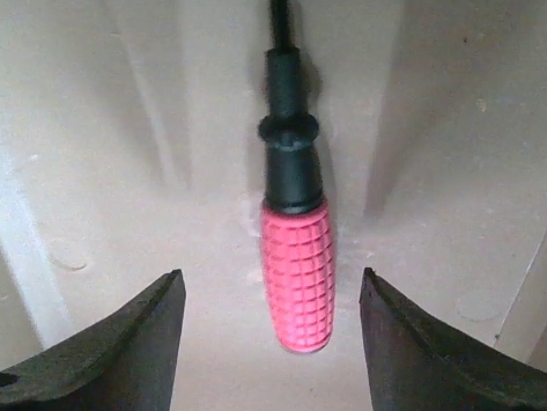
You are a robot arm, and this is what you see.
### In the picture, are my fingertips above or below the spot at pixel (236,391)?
above

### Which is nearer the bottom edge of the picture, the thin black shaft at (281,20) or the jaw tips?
the jaw tips

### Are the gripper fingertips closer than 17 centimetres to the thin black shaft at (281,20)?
yep

